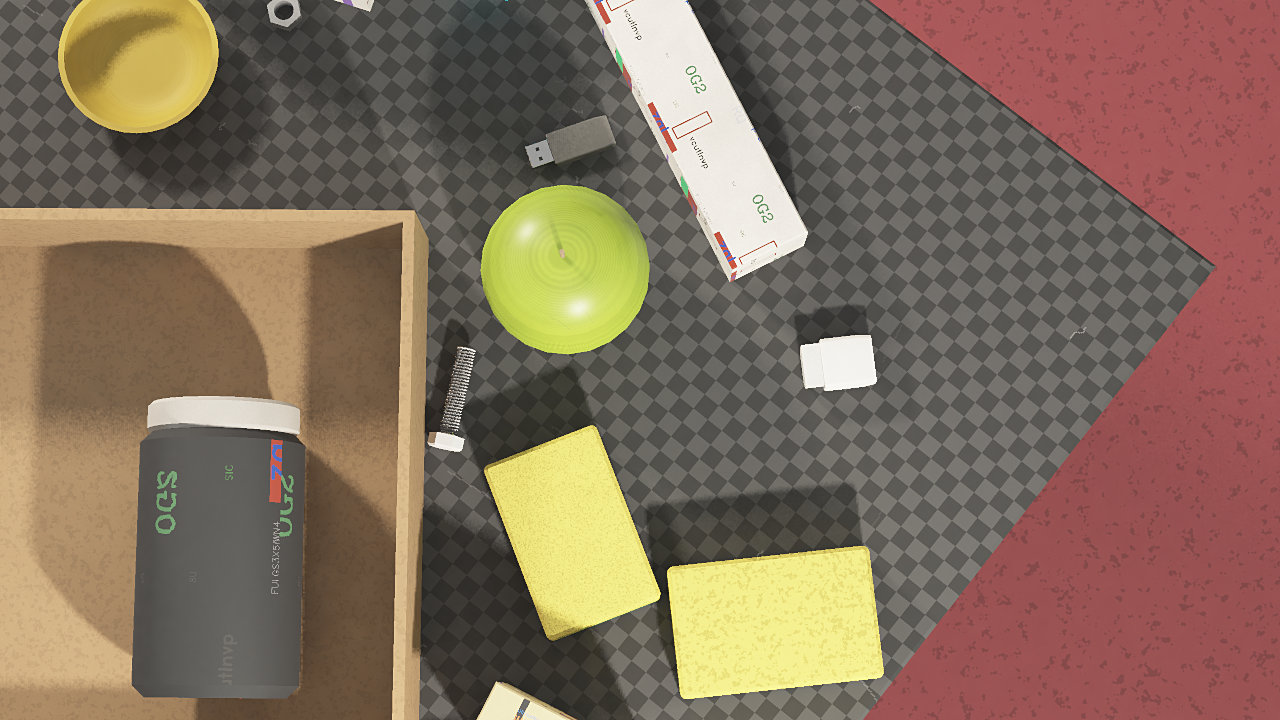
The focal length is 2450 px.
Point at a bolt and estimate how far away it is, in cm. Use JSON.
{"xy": [454, 403], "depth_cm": 124.2}
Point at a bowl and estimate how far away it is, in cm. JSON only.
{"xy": [138, 61], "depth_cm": 127.5}
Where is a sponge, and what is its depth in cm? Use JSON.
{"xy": [774, 622], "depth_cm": 120.5}
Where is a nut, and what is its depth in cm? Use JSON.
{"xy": [288, 22], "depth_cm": 127.3}
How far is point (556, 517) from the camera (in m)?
1.217
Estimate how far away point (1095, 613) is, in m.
1.980
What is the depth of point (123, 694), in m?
1.231
